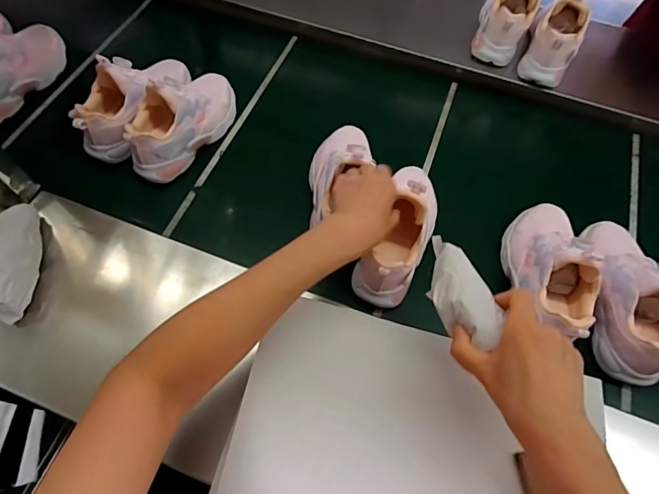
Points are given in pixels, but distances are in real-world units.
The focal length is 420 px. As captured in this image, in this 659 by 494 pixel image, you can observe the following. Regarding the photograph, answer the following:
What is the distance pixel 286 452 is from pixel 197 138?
1.511 ft

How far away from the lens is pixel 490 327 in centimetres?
36.5

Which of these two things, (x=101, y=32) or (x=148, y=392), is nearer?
(x=148, y=392)

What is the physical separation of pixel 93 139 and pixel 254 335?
423 mm

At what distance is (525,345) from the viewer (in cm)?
33.0

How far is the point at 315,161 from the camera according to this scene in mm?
630

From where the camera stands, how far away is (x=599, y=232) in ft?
1.96

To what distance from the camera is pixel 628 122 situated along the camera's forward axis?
76.1cm

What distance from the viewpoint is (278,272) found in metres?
0.39

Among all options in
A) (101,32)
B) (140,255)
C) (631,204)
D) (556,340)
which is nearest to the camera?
(556,340)

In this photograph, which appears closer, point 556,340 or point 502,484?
point 556,340

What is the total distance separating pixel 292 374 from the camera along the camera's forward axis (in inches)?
16.75

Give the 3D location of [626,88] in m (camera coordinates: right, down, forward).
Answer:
(0.650, -0.348, 0.953)

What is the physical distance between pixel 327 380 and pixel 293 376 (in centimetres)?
3.6

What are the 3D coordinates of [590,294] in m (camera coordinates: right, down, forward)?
(0.307, 0.057, 0.511)

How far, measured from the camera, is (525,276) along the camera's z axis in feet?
1.76

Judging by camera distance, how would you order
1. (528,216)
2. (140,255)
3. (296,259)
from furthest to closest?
(140,255) > (528,216) > (296,259)

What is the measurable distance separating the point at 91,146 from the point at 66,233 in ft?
0.56

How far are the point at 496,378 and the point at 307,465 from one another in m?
0.20

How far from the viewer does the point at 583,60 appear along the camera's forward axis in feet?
3.51

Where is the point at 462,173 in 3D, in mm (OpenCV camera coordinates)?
(263, -146, 848)

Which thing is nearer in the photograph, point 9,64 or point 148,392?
point 148,392

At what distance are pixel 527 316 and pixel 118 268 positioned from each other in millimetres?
791
